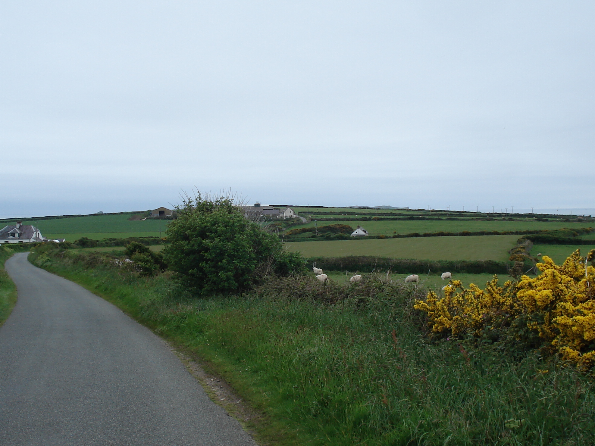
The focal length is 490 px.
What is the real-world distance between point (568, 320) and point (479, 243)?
121 ft

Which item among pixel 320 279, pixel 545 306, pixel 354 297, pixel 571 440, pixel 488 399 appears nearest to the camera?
pixel 571 440

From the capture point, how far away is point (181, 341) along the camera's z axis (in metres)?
12.0

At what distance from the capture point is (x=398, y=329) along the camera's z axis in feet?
32.7

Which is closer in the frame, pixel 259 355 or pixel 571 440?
pixel 571 440

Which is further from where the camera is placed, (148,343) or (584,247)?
(584,247)

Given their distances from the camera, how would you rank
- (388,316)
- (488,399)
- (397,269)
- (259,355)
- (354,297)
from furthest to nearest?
(397,269), (354,297), (388,316), (259,355), (488,399)

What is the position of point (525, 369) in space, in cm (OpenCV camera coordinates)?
(299, 193, 657)

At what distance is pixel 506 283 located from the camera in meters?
9.08

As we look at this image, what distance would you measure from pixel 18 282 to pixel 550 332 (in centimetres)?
3264

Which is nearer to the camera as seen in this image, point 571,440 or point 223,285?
point 571,440

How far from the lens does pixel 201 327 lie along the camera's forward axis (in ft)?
40.5

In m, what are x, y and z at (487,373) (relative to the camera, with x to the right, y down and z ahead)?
(2.44, 1.95, 6.42)

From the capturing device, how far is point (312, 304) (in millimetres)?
12886

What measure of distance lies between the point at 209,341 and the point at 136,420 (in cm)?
487

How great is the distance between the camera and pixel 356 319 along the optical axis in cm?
1082

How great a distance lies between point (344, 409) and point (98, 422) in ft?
10.1

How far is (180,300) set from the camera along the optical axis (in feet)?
53.2

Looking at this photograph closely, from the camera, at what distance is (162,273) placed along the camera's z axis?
2452 centimetres

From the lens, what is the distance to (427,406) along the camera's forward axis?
5259 millimetres

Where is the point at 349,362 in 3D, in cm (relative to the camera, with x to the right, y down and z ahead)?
(74, 202, 712)

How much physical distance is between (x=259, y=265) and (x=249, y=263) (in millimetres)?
872

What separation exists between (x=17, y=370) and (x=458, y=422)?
25.8ft
